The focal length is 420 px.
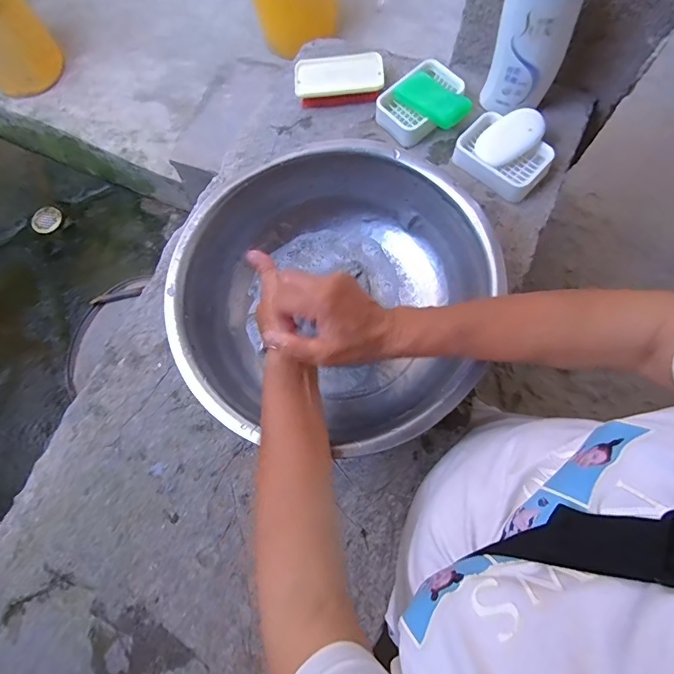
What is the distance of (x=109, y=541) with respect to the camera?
52.1cm

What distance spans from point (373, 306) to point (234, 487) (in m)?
0.30

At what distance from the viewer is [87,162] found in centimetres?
174.7

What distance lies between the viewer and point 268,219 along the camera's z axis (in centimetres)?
56.3

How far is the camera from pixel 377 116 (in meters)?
0.63

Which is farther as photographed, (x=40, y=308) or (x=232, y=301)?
(x=40, y=308)

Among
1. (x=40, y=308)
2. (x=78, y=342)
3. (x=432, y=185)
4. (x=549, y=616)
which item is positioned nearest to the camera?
(x=549, y=616)

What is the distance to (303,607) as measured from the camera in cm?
28.4

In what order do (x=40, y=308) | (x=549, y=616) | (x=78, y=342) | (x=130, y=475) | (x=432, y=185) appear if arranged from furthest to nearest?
(x=40, y=308)
(x=78, y=342)
(x=130, y=475)
(x=432, y=185)
(x=549, y=616)

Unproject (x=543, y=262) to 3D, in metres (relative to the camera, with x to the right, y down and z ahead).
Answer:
(0.622, -0.224, 1.256)

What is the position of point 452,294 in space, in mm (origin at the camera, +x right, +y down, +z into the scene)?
(143, -52, 518)

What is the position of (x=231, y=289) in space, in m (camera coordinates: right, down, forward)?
(-0.135, -0.062, 0.544)

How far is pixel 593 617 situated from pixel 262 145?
0.67 meters

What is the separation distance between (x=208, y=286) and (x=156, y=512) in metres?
0.28

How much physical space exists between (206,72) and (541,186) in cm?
143.8

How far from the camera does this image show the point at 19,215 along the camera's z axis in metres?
1.83

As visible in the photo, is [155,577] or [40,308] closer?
[155,577]

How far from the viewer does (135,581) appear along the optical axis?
0.51 m

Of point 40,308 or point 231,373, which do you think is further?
point 40,308

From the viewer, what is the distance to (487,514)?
0.29 meters

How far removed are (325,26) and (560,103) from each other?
1.15 meters

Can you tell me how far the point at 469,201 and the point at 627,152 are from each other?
1185 mm

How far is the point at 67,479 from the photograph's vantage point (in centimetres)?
54.4
